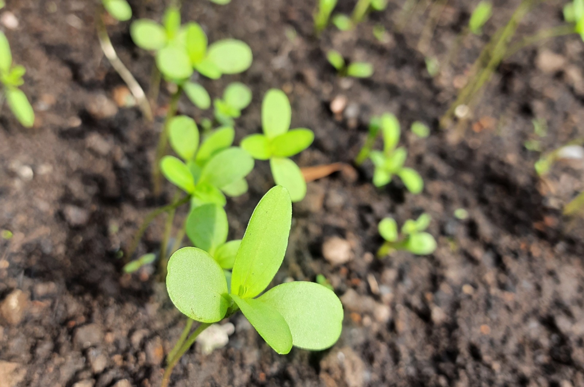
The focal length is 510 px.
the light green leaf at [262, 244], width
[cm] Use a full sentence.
To grasp the light green leaf at [262, 244], the gripper must open about 0.7cm.
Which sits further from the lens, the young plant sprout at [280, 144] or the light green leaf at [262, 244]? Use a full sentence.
Comparing the light green leaf at [262, 244] with the young plant sprout at [280, 144], the object at greater depth is the young plant sprout.
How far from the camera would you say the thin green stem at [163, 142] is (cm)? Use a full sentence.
The camera sees the thin green stem at [163, 142] at a depth of 13.9cm.
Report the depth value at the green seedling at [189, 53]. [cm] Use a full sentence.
The depth of the green seedling at [189, 53] is 12.7cm.
